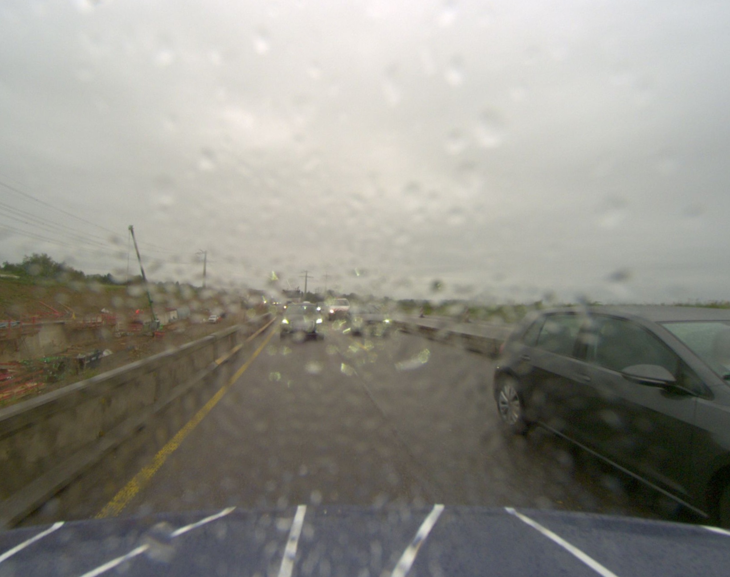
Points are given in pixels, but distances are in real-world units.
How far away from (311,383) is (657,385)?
551 cm

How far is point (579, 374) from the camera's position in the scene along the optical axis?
169 inches

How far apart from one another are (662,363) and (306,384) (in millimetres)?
5587

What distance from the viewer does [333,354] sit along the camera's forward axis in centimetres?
1244

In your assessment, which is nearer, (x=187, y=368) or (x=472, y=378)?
(x=187, y=368)

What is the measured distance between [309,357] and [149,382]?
7.09m

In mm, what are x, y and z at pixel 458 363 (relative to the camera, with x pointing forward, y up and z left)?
(11064, -1980, -2337)

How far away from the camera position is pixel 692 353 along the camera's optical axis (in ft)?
12.3

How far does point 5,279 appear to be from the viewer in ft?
173

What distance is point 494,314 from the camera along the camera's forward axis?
1765 inches

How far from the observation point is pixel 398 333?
20.8m

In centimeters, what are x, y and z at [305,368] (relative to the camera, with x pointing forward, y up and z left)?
(989, -198, 154)

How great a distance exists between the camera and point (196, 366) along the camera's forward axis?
729 centimetres

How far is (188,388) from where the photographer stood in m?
6.45

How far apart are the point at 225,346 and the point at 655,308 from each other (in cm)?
2856

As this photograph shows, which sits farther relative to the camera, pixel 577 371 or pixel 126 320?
pixel 126 320

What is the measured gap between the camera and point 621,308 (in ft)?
103

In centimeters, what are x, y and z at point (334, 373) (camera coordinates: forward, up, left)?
(937, -196, 78)

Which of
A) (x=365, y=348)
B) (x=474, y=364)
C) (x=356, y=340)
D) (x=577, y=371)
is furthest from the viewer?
(x=356, y=340)

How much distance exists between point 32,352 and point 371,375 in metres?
52.4

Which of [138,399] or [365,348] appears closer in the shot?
[138,399]

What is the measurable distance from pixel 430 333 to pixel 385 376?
28.0 ft

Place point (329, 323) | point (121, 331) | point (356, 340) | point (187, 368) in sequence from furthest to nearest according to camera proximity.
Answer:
point (121, 331), point (329, 323), point (356, 340), point (187, 368)
